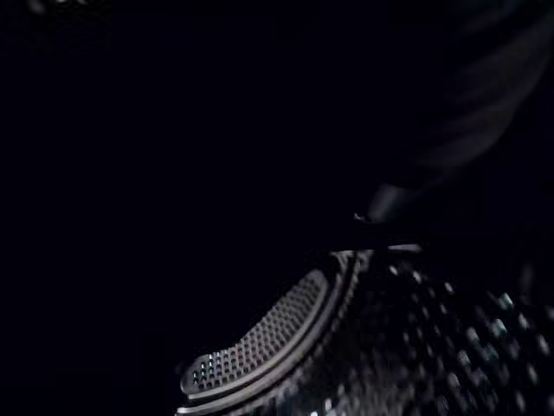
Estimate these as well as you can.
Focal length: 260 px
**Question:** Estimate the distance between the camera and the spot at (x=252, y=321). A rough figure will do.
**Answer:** about 76 millimetres

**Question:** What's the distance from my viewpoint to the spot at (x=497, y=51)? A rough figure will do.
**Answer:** about 54 millimetres

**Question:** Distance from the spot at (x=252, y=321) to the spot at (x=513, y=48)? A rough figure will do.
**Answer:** about 90 millimetres

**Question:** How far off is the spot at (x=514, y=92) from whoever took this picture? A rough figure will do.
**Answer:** about 57 millimetres

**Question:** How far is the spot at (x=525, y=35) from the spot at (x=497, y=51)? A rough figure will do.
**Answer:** about 6 millimetres

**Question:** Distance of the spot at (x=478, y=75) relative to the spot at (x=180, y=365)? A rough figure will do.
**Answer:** about 99 millimetres

